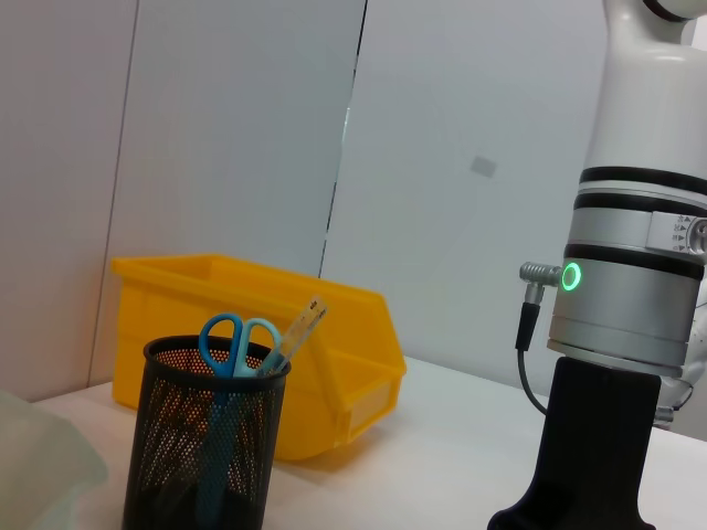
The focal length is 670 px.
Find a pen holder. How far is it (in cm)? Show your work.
Location: (207, 427)
Edges: (136, 429), (275, 447)
Size in the image = √((275 - 136)² + (447 - 429)²) = 140 px
True size ≈ 7.7 cm
Distance = focal length × true size / size in the image = 670 × 7.7 / 140 = 36.9 cm
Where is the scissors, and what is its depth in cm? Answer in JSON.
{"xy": [234, 367], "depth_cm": 40.2}
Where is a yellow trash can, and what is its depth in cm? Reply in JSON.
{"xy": [355, 350], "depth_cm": 59.8}
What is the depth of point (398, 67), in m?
0.885
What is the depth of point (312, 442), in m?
0.484
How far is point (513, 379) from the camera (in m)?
0.851
